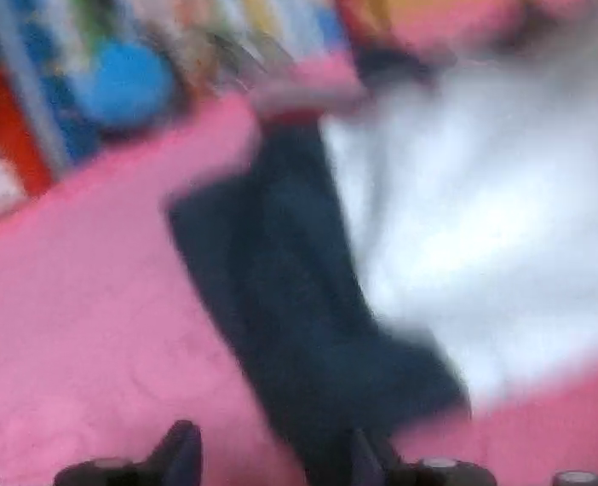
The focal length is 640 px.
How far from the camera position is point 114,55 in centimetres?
51.6

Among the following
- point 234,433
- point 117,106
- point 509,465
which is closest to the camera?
point 509,465

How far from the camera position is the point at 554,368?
0.189m

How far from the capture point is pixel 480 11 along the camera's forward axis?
63.7 cm

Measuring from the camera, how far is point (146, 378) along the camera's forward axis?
0.881ft

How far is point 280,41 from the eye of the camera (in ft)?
2.123

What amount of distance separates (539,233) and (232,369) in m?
0.134

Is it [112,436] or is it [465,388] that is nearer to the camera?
[465,388]

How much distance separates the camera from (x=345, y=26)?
0.640m

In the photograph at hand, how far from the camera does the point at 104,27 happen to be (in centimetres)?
54.8

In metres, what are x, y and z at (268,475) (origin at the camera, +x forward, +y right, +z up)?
(0.202, -0.010, -0.077)

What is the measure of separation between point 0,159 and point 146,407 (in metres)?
0.364

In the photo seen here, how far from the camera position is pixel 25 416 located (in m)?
0.269

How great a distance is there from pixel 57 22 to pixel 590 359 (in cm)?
50.9

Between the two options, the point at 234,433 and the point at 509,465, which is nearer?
the point at 509,465

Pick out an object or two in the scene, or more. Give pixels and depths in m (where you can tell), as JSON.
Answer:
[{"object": "navy sleeve", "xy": [307, 294]}, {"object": "pink bedspread", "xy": [11, 328], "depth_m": 0.350}]

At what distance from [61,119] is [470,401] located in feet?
1.557

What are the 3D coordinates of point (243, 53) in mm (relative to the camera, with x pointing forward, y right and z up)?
(613, -55, 189)
